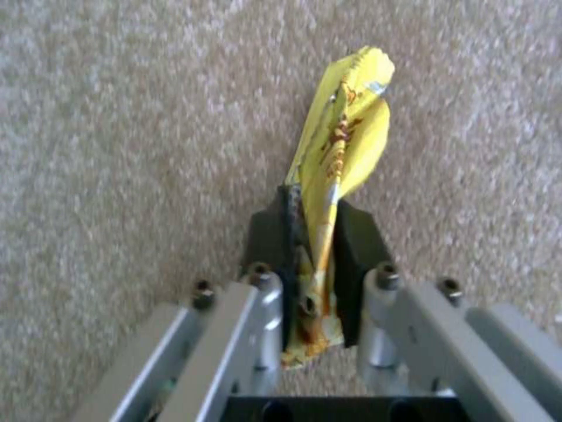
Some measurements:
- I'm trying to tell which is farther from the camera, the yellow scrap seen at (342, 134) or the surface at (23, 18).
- The surface at (23, 18)
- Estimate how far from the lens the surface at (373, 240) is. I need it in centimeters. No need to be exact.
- 10cm
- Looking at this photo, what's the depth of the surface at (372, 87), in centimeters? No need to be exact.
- 12cm
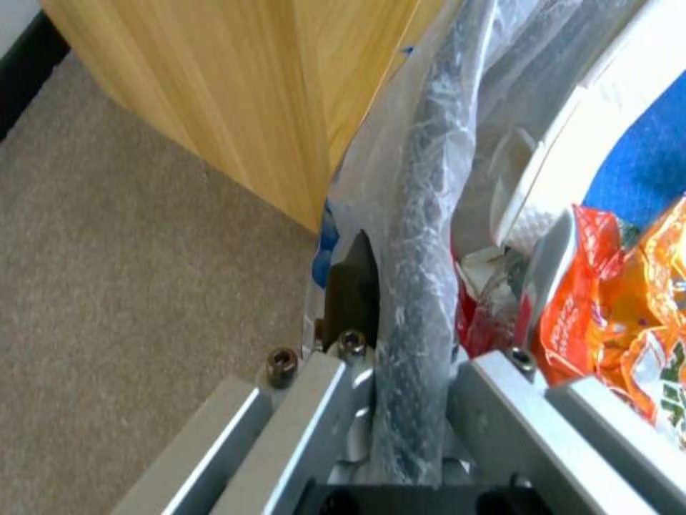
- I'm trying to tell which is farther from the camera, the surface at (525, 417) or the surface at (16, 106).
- The surface at (16, 106)
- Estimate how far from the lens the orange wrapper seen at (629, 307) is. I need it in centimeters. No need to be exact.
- 12cm
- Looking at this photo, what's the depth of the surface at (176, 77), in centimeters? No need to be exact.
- 34cm
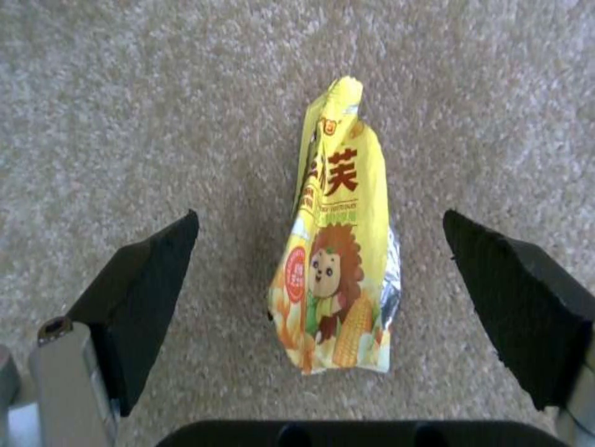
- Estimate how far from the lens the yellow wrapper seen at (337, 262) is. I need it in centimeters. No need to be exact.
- 14cm
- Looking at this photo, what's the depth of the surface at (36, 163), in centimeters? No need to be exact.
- 17cm
